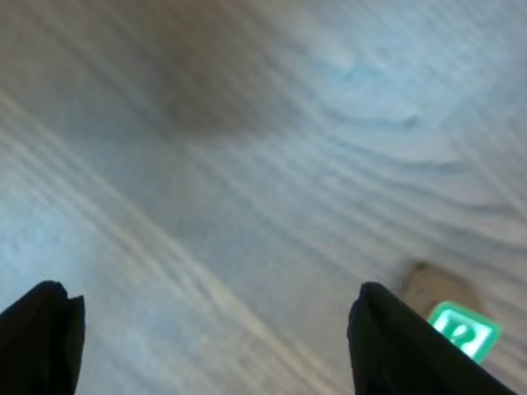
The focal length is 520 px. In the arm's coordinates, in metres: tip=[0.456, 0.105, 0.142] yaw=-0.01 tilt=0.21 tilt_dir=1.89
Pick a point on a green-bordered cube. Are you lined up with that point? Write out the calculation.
Green-bordered cube: pixel (472, 332)
Spot straight below the gripper: (219, 121)
Gap right in the picture ~ 0.111 m
Gap up in the picture ~ -0.082 m
Picture right, in the arm's axes = (cos(yaw), sin(yaw)) = (cos(-0.01), sin(-0.01)) = (1.000, -0.010)
Picture up, in the arm's axes = (-sin(yaw), cos(yaw)) = (0.010, 1.000)
Move = gap right * picture right + gap up * picture up = 0.111 * (1.000, -0.010) + (-0.082) * (0.010, 1.000) = (0.110, -0.083) m
New position = tip + move = (0.456, 0.105) + (0.110, -0.083) = (0.566, 0.022) m
Length of the move = sqrt(0.110**2 + (-0.083)**2) = 0.138 m
Lined up (within 0.02 m)? 0.138 >= 0.02, so no
